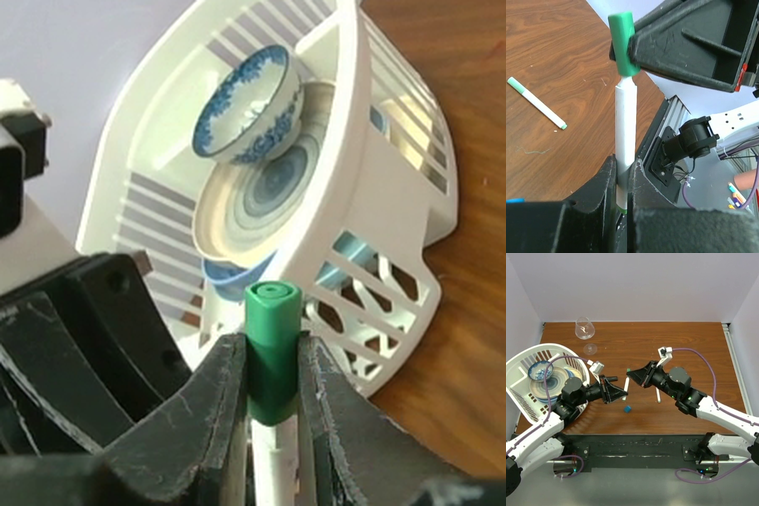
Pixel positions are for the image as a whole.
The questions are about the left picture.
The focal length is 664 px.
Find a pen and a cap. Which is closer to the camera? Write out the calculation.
Pen: pixel (276, 471), depth ≈ 15.7 cm
Cap: pixel (269, 337), depth ≈ 13.7 cm
Comparison: 13.7 < 15.7
Closer to the camera: cap
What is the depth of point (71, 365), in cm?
20.1
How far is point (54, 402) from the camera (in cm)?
19.4
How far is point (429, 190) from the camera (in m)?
0.448
